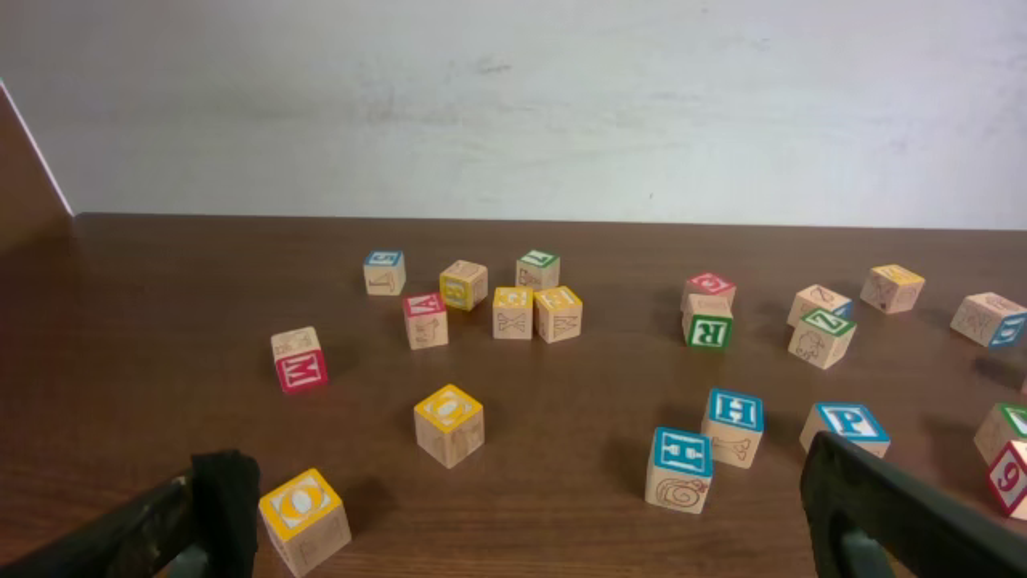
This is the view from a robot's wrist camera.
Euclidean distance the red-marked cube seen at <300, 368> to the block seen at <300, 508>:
13.0 centimetres
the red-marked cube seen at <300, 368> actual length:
4.1 centimetres
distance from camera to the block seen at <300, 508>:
24.8 centimetres
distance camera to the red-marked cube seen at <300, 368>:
35.9 centimetres
